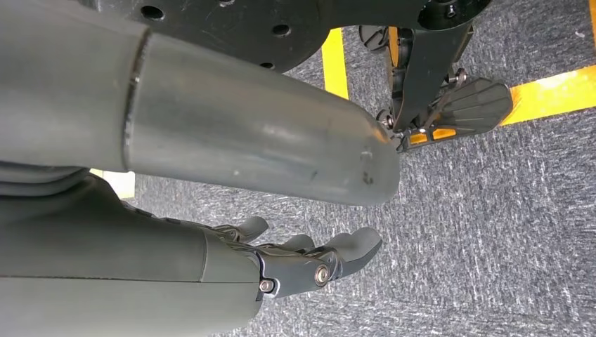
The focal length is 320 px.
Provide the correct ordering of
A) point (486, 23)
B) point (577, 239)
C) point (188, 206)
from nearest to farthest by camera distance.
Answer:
point (577, 239), point (486, 23), point (188, 206)

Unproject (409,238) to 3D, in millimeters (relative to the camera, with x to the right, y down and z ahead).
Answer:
(250, 163, 710)

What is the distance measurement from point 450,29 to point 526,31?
44.1cm

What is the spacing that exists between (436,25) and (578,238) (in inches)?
19.34

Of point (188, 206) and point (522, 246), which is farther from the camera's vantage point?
point (188, 206)

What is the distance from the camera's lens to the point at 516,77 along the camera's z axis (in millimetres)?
599

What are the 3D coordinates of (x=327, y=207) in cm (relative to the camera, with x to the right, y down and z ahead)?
(7.8, 11.1, 85.5)

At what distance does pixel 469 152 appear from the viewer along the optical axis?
64.1 cm

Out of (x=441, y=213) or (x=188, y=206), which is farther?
(x=188, y=206)

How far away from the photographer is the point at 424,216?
0.693 m

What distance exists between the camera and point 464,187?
0.645 metres

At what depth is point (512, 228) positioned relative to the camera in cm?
58.7

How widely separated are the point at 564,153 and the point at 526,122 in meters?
0.081

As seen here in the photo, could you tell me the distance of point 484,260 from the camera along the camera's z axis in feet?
2.015

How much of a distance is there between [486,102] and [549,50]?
13.3 centimetres

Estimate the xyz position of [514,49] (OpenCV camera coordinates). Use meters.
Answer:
(0.419, -0.228, 0.605)

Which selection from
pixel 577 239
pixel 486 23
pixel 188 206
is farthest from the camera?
pixel 188 206

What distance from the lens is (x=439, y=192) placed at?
2.213 feet

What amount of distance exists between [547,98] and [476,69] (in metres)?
0.140

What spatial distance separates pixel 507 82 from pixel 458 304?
456 mm

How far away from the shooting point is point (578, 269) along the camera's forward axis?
52.8 centimetres

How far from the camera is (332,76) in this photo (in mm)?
883
